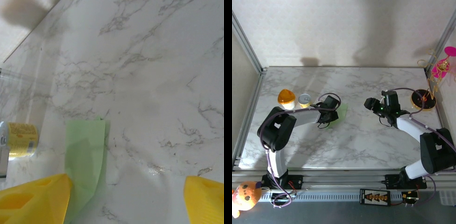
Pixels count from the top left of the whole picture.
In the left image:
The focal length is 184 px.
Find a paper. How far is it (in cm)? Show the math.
Pixel: (85, 149)
Endpoints: (81, 208), (86, 120)
Span in pixels = √((86 − 81)² + (208 − 120)²) = 88 px
Real span ≈ 13.3 cm
Depth = focal length × real span / span in pixels = 184 × 13.3 / 88 = 27.8 cm
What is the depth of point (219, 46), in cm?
17.7
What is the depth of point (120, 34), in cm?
27.3
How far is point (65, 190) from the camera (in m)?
0.090
